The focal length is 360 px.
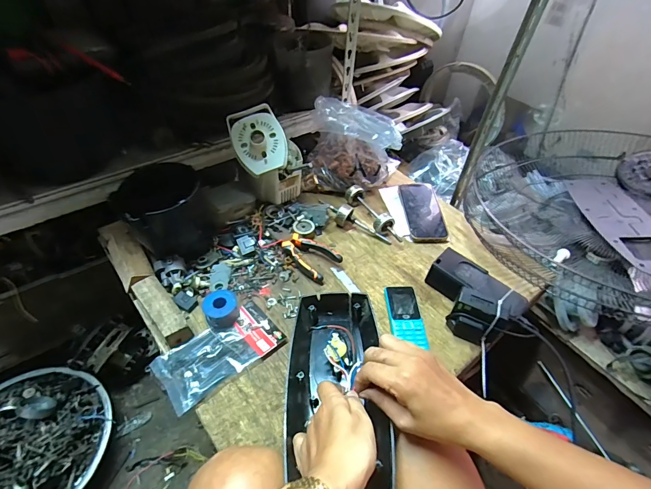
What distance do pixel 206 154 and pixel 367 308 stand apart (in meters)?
0.517

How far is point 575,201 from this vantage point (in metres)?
0.727

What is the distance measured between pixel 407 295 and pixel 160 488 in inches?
23.94

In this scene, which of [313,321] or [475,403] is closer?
[475,403]

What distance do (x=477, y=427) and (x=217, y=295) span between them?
1.366 feet

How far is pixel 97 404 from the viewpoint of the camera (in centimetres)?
72.5

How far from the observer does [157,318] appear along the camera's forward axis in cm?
55.0

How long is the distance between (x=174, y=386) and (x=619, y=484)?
0.497 meters

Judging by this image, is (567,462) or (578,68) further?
(578,68)

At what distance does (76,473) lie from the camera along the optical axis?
657mm

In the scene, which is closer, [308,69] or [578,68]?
[308,69]

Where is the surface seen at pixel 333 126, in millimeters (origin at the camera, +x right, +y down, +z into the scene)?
(17, -238, 726)

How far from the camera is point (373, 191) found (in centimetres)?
84.3

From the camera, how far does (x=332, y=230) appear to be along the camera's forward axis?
74.6 centimetres

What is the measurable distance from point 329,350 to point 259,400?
0.142m

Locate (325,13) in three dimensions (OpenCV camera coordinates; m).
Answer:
(0.001, -0.699, 1.092)

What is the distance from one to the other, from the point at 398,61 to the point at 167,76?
590 mm

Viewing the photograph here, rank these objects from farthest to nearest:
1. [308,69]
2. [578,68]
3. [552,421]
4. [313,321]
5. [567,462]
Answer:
[578,68] → [308,69] → [552,421] → [313,321] → [567,462]

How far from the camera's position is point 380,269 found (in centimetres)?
68.5

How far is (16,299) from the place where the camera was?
2.211ft

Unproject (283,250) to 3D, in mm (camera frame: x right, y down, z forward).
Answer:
(-80, 11, 690)

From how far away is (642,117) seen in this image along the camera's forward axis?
1.020 metres

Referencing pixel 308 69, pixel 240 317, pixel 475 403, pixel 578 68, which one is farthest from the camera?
pixel 578 68
